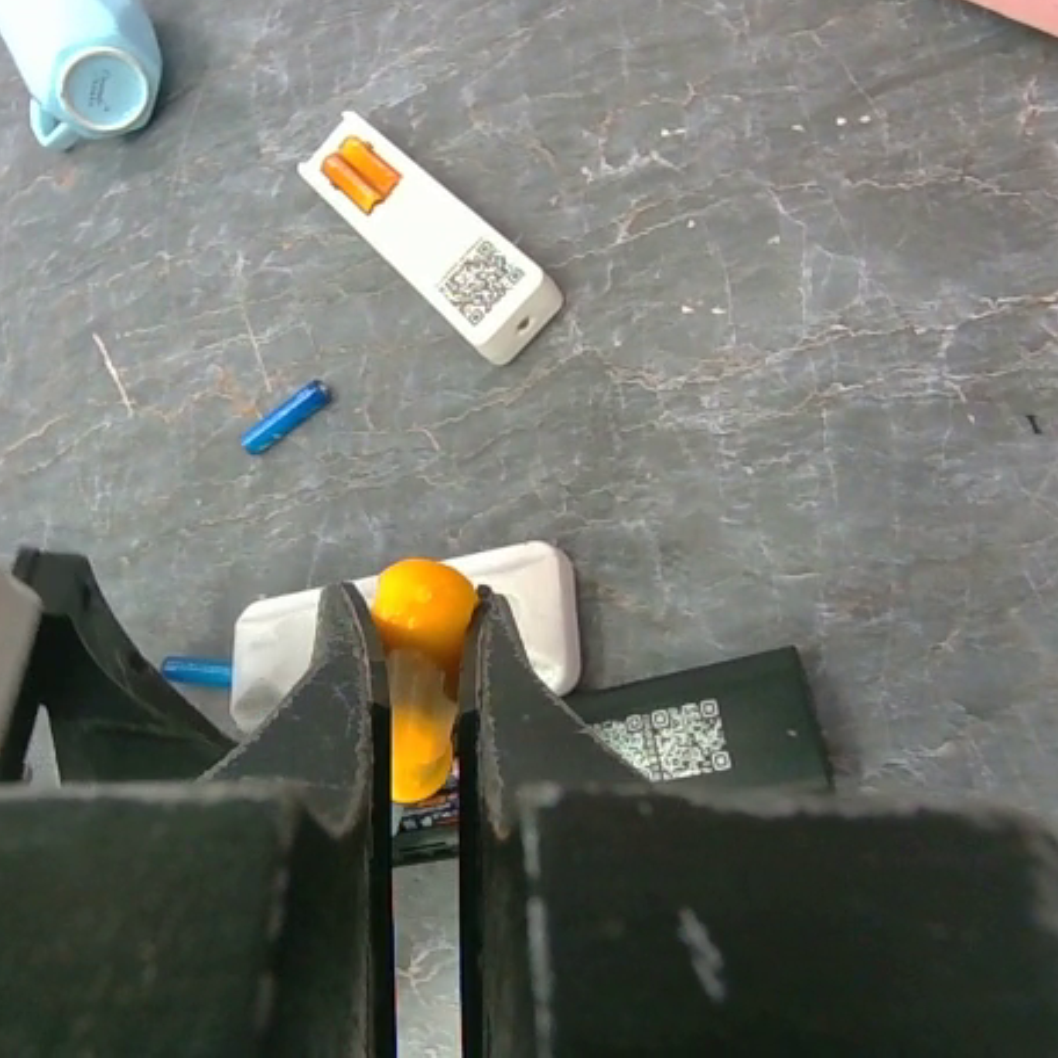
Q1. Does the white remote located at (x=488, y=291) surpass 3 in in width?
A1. No.

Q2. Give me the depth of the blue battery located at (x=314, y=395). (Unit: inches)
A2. ~14.4 in.

